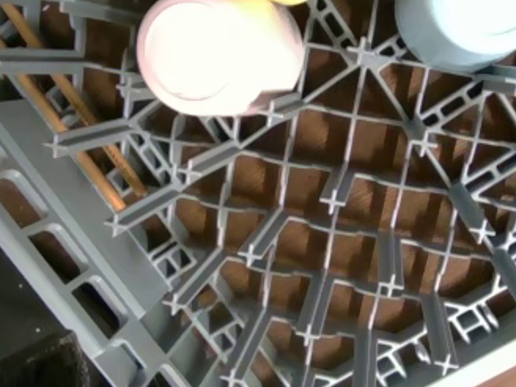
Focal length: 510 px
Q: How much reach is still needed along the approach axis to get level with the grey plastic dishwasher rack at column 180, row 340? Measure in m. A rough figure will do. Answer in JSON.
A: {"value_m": 0.19}
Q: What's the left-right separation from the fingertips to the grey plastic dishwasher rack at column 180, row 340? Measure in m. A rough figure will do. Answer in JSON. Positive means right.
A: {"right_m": -0.10}
